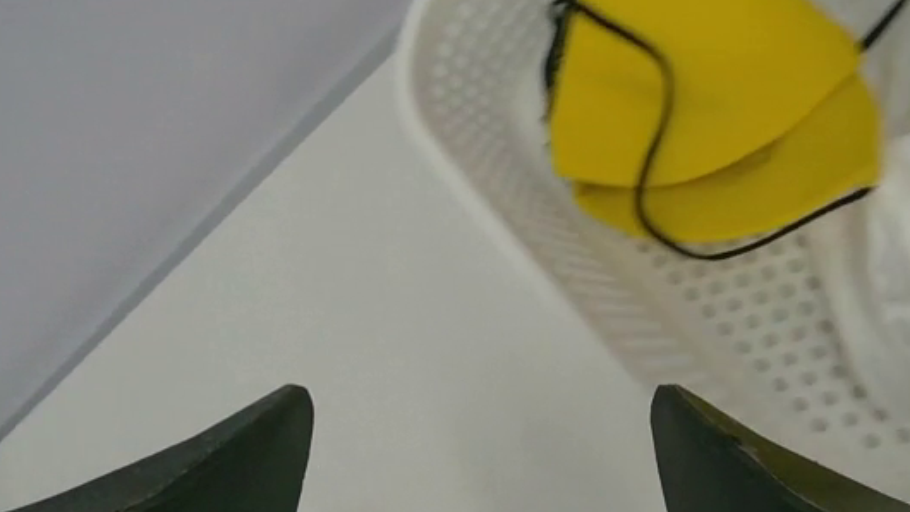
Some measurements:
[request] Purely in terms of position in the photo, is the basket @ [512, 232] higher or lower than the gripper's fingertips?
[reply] Higher
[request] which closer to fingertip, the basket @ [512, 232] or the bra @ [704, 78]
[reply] The basket
